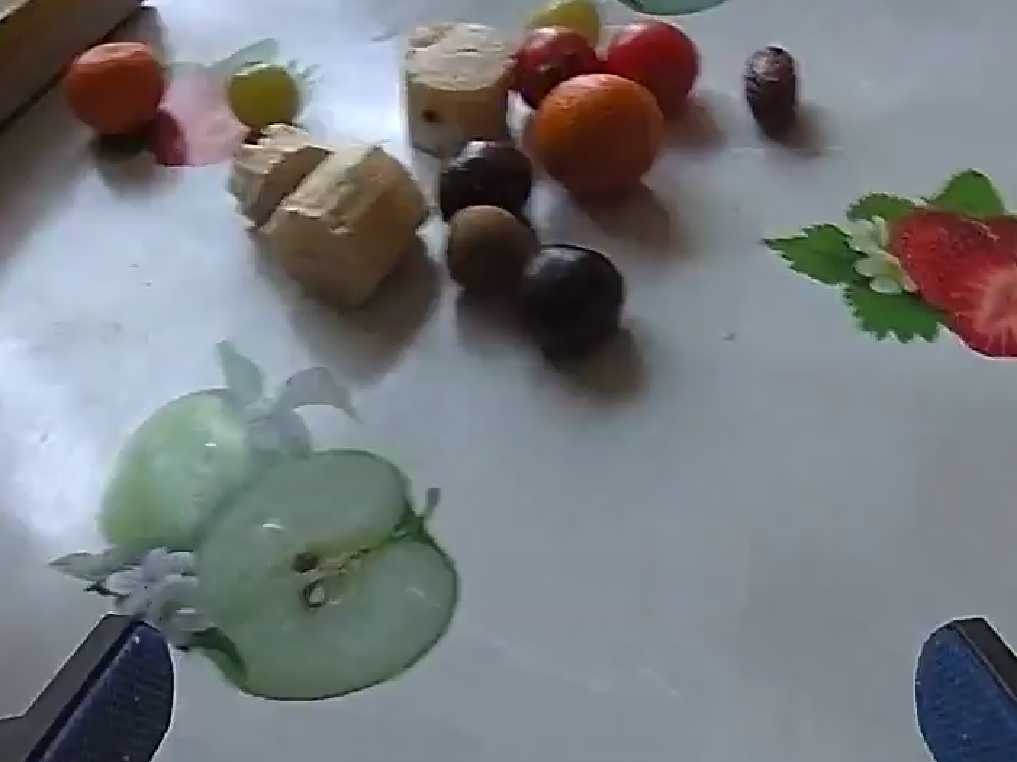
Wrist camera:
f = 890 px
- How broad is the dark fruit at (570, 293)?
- 1.0 inches
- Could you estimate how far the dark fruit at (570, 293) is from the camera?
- 8.2 inches
